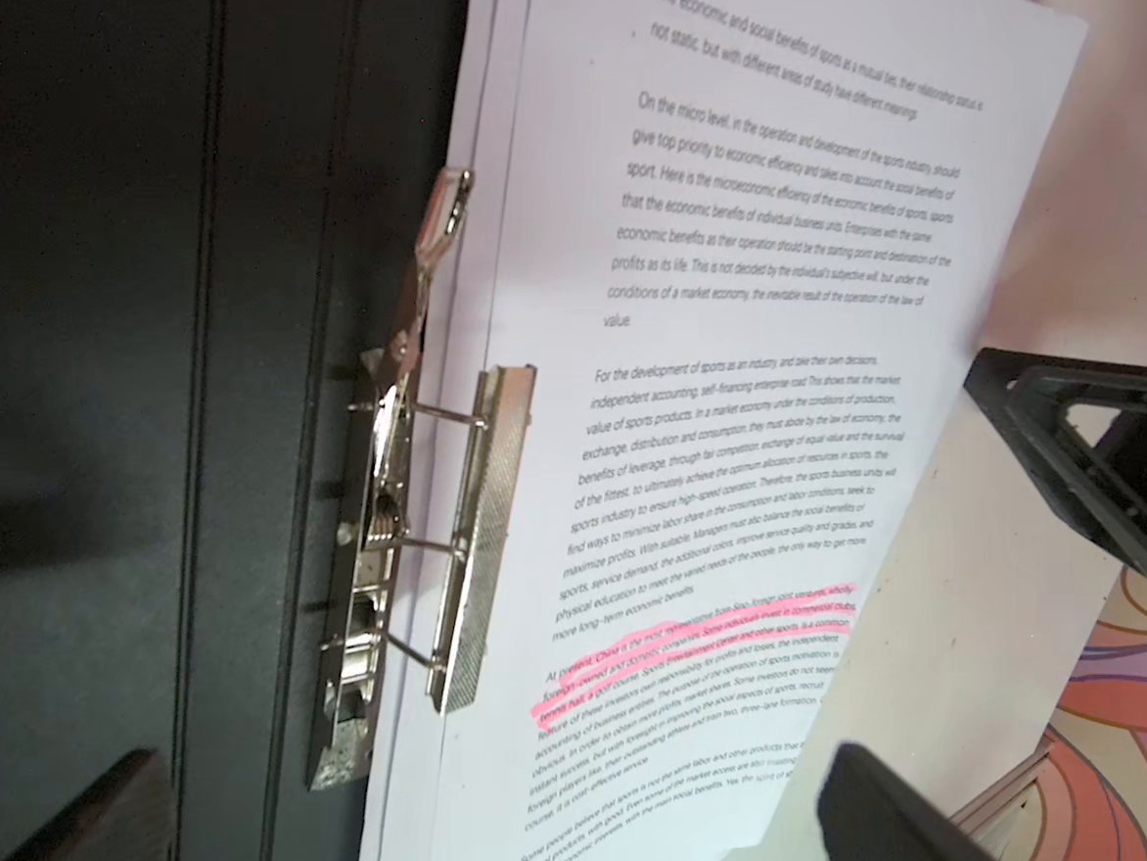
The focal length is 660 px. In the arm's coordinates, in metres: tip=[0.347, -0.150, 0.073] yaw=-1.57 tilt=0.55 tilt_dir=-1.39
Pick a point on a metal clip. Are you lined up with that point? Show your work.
Metal clip: pixel (455, 544)
Spot straight below the gripper: (338, 590)
Gap right in the picture ≈ 0.019 m
Gap up in the picture ≈ 0.014 m
Picture right, in the arm's axes = (cos(yaw), sin(yaw)) = (cos(-1.57), sin(-1.57)) = (0.001, -1.000)
Picture up, in the arm's axes = (-sin(yaw), cos(yaw)) = (1.000, 0.001)
Move = gap right × picture right + gap up × picture up = 0.019 × (0.001, -1.000) + 0.014 × (1.000, 0.001) = (0.014, -0.019) m
New position = tip + move = (0.347, -0.150) + (0.014, -0.019) = (0.361, -0.169) m
Distance to move = √(0.014² + (-0.019)²) = 0.024 m
Lined up (within 0.02 m)? 0.024 ≥ 0.02, so no
